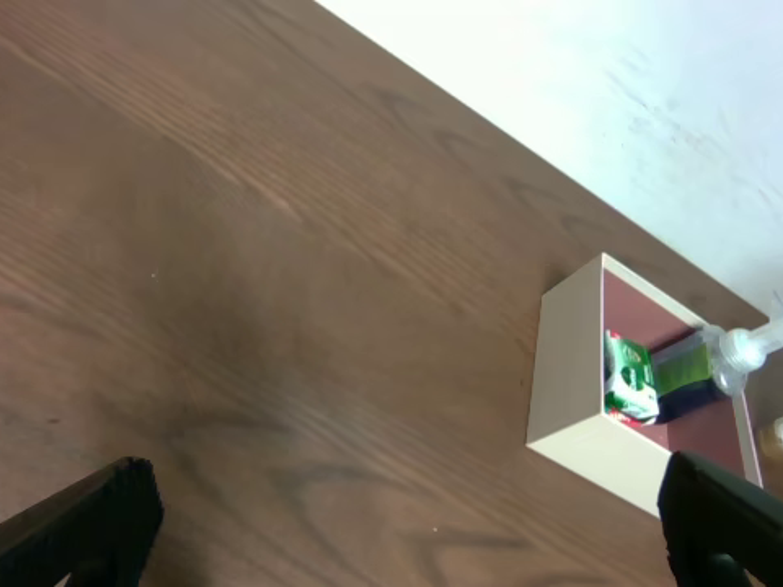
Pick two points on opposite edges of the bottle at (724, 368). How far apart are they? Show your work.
Actual span ≈ 7.0 cm
Endpoints: (705, 326), (736, 393)
Span in the image = √((736 − 705)² + (393 − 326)²) = 74 px
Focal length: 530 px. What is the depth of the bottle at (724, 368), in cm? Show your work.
Depth = focal length × actual span ÷ span in the image = 530 × 7.0 ÷ 74 = 50.1 cm
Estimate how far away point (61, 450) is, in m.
0.305
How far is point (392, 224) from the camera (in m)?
0.536
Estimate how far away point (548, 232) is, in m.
0.666
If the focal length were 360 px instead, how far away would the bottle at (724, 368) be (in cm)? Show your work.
Depth = focal length × actual span ÷ span in the image = 360 × 7.0 ÷ 74 = 34.1 cm
